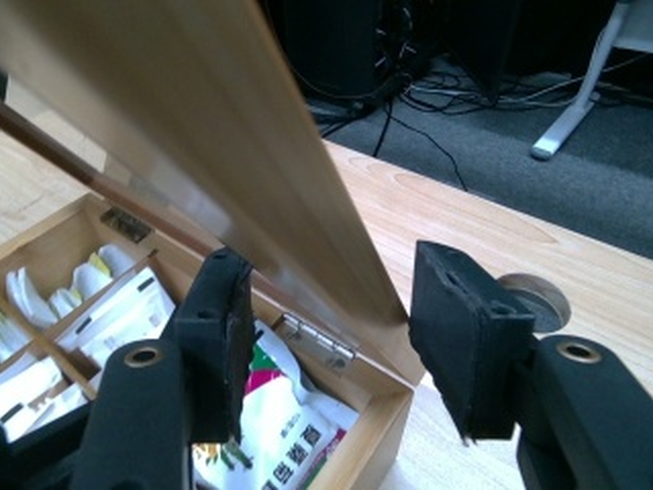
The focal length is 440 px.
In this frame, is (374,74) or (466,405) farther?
(374,74)

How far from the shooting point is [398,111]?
1775 millimetres

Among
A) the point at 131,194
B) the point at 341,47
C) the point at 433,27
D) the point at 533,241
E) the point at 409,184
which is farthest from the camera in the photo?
the point at 433,27

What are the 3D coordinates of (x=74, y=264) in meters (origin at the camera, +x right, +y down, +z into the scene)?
(-0.160, 0.012, 0.269)

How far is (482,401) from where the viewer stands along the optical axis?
0.077 meters

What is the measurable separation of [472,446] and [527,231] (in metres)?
0.179

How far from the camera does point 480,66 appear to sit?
160.6cm

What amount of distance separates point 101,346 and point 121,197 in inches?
3.57

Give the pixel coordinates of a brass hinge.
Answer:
[319, 339]

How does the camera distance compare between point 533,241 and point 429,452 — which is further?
point 533,241

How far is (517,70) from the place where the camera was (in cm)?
185.5

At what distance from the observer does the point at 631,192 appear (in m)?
1.388

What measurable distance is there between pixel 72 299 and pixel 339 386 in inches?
6.77

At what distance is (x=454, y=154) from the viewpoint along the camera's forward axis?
1.554 m

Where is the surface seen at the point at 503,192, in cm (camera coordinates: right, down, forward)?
(54.0, -16.0, 140.1)

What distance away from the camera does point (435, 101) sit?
181.6cm

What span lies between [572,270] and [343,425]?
0.217m

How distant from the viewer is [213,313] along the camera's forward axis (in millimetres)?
71
